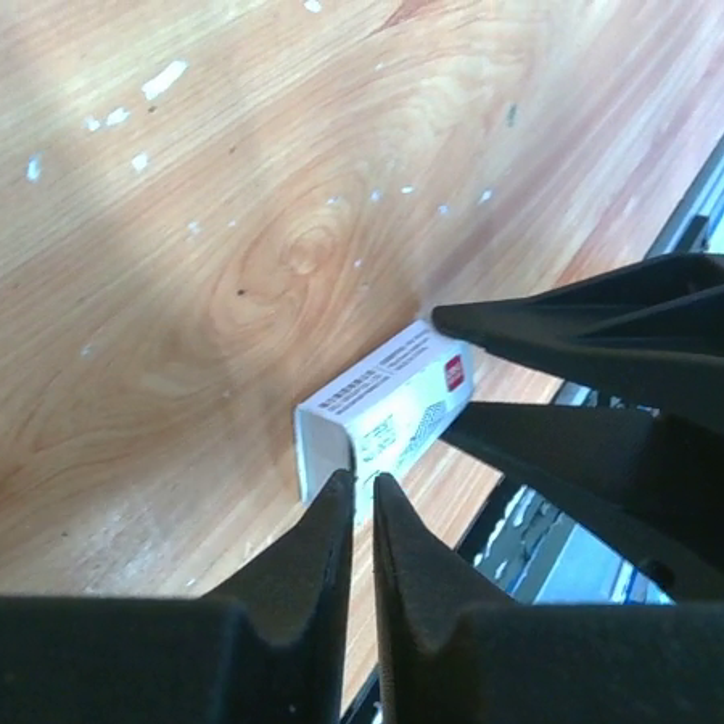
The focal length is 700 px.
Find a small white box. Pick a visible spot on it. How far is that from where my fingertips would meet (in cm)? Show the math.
Where the fingertips would meet: at (359, 480), depth ~ 14.9 cm
Small white box: at (372, 419), depth ~ 16.3 cm
Ahead = object depth - fingertip depth = 16.3 - 14.9 = 1.4 cm
Right of the fingertips ~ 0.3 cm
Down from the fingertips ~ -1.2 cm
Total distance = sqrt(ahead**2 + right**2 + down**2) = sqrt(1.4**2 + 0.3**2 + (-1.2)**2) = 1.9 cm
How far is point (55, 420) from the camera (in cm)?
11.0
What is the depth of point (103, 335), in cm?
11.3
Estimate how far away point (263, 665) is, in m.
0.04
